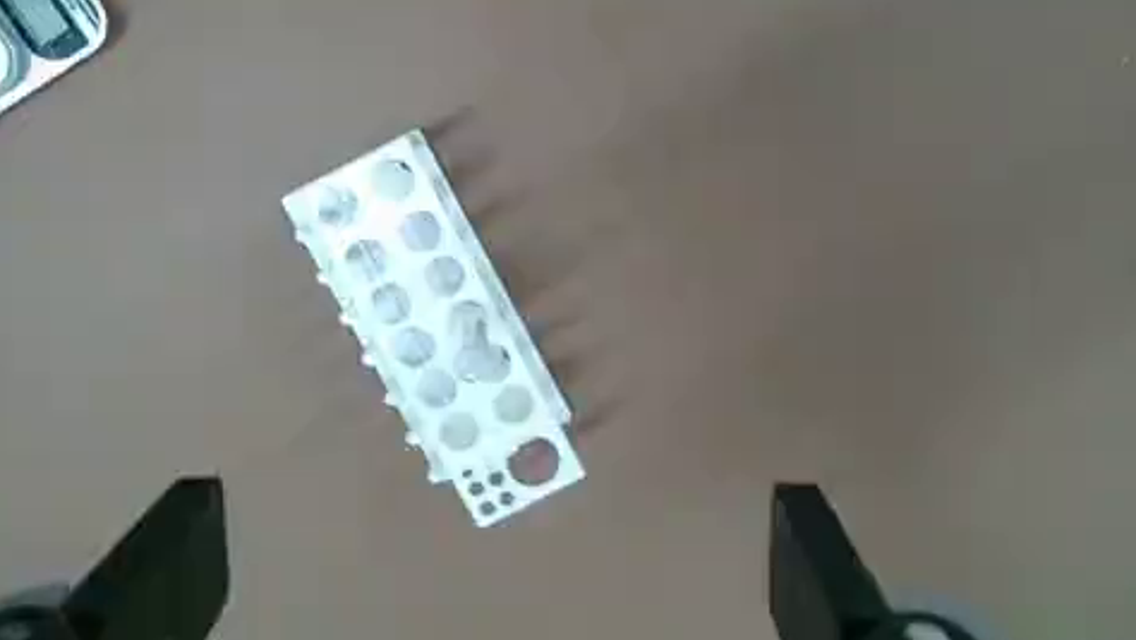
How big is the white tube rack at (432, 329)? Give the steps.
Real size: about 22.1 cm
Edges: (349, 163), (533, 505)
Apparent size = sqrt((533 - 349)^2 + (505 - 163)^2) = 388 px
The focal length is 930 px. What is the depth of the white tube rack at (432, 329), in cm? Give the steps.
Depth = focal length * real size / apparent size = 930 * 22.1 / 388 = 53.0 cm
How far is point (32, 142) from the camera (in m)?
0.589
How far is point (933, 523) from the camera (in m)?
0.664
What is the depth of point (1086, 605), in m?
0.681
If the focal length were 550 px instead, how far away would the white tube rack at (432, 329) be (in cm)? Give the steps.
Depth = focal length * real size / apparent size = 550 * 22.1 / 388 = 31.3 cm
